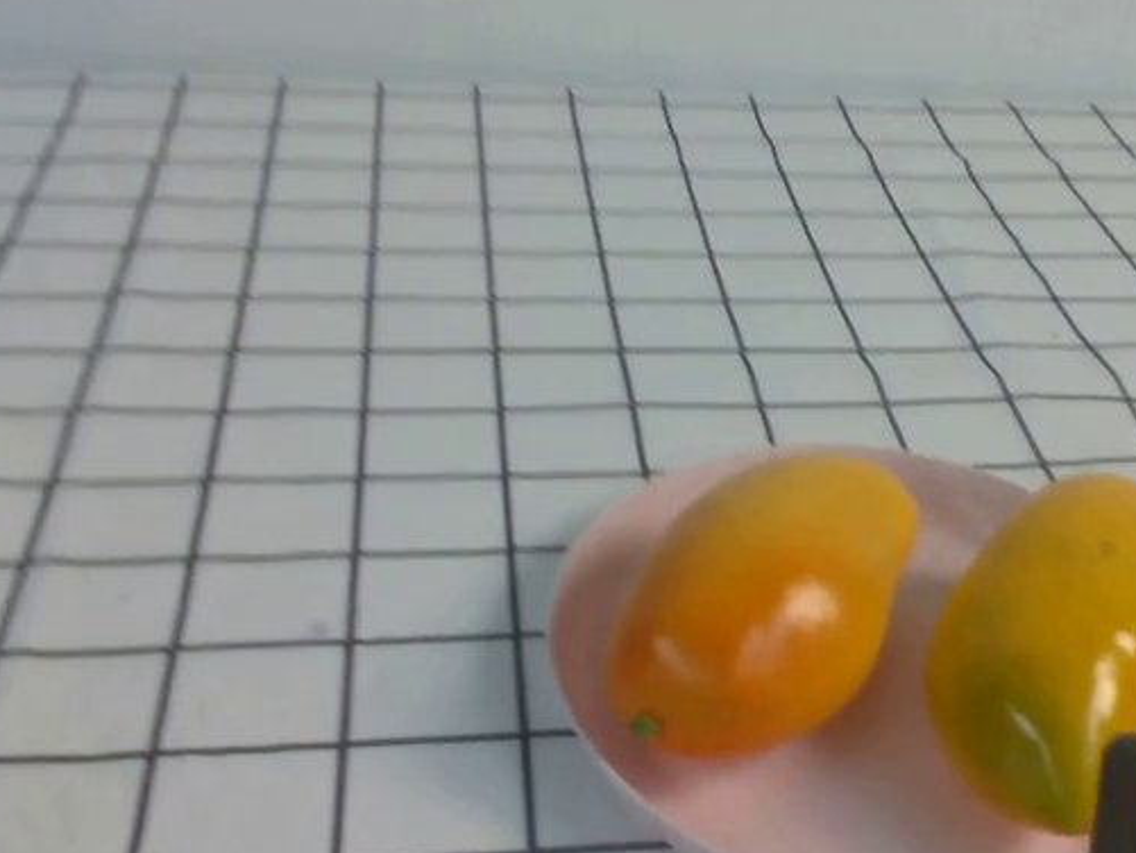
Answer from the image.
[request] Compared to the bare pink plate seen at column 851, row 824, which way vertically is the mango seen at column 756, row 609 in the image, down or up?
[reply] up
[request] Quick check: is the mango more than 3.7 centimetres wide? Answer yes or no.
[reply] yes
